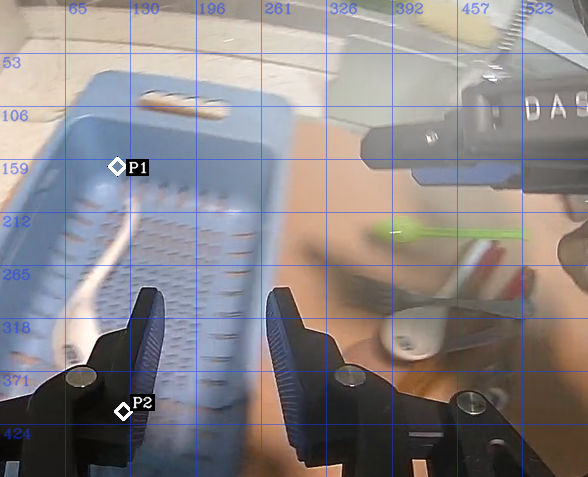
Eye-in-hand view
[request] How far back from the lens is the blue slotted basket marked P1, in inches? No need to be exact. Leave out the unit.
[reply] 13
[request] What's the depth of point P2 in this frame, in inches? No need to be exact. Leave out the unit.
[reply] 3
